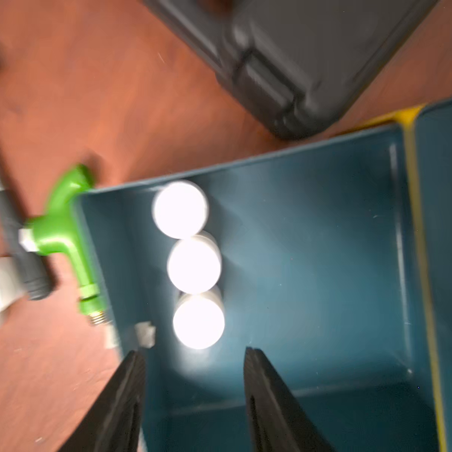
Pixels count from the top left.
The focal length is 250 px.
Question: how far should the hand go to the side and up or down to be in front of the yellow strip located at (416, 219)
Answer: right by 97 millimetres; up by 38 millimetres

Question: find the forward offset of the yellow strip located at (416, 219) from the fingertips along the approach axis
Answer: 41 millimetres

